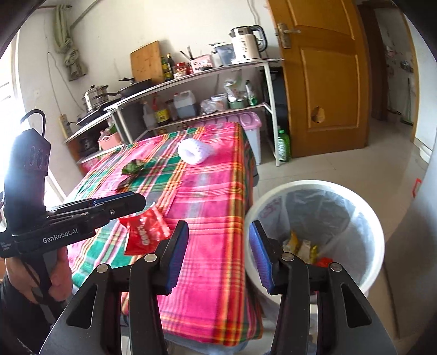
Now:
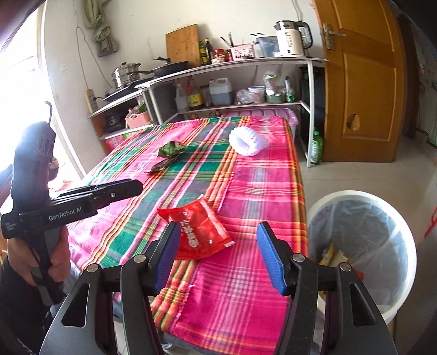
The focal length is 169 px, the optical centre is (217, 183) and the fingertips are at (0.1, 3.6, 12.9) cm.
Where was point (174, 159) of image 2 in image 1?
[136, 175]
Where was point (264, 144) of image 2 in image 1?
[209, 151]
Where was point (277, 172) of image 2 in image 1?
[219, 175]
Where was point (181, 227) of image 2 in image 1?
[137, 231]
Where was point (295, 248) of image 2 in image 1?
[227, 238]
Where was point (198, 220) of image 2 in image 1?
[150, 223]
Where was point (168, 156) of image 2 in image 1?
[130, 173]
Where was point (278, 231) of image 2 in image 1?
[214, 225]
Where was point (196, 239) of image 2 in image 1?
[148, 239]
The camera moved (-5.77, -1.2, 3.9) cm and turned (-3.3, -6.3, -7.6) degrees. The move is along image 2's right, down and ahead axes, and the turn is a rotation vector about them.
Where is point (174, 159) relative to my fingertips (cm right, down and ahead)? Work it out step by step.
Match in image 1: (136, 175)
Lens distortion: too large to triangulate
Estimated depth ≈ 35.8 cm
Right of the camera ≈ -9.3 cm
Down from the camera ≈ -5.4 cm
From the fingertips = (right, down, depth) − fingertips = (-9.3, -5.4, 35.8) − (0.1, 3.6, 12.9) = (-9.4, -9.0, 22.9) cm
If I closed now, would that point be between the fingertips? no
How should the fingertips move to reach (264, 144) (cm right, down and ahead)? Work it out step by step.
Match in image 1: (209, 151)
Lens distortion: too large to triangulate
Estimated depth ≈ 30.2 cm
Right of the camera ≈ 8.9 cm
Down from the camera ≈ -7.5 cm
From the fingertips = (right, down, depth) − fingertips = (8.9, -7.5, 30.2) − (0.1, 3.6, 12.9) = (8.8, -11.1, 17.3) cm
If I closed now, would that point be between the fingertips? no
